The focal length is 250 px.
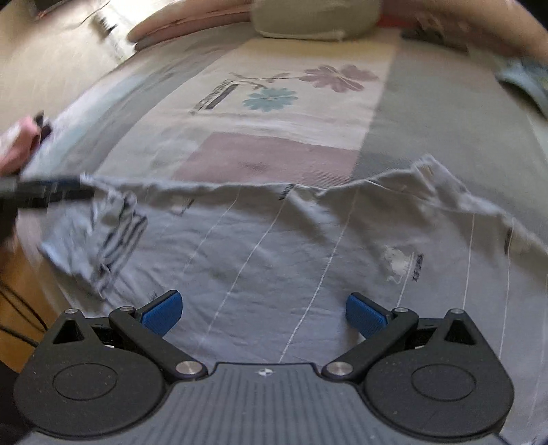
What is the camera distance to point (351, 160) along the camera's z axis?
20.9 centimetres

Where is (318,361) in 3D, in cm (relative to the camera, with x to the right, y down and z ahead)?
(3.0, 7.2, 13.2)

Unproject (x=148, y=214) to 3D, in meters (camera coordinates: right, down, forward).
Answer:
(-0.108, -0.020, 0.218)

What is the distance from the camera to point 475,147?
0.185 meters

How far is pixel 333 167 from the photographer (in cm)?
20.9

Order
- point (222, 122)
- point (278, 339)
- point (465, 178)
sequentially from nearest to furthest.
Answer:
point (278, 339) < point (465, 178) < point (222, 122)

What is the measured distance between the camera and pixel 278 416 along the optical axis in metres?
0.042

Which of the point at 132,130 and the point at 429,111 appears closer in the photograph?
the point at 429,111

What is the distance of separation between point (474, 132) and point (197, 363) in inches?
12.69

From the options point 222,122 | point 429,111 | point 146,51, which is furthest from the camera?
point 146,51

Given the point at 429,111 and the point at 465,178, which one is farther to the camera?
the point at 429,111

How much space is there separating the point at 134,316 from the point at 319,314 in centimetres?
10.3

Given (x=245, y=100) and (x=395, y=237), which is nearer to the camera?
(x=395, y=237)

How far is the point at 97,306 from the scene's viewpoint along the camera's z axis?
18.6 cm

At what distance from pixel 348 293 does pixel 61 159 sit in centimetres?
60.3

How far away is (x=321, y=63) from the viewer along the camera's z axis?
34.0 centimetres

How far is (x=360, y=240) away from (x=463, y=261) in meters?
0.078

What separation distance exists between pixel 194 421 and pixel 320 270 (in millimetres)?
132

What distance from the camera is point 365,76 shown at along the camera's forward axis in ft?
0.957

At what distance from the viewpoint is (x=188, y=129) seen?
30.1 centimetres

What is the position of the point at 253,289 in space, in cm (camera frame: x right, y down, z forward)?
(-0.8, 3.5, 16.4)

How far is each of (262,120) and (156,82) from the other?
379mm

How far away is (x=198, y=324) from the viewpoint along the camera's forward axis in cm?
15.9
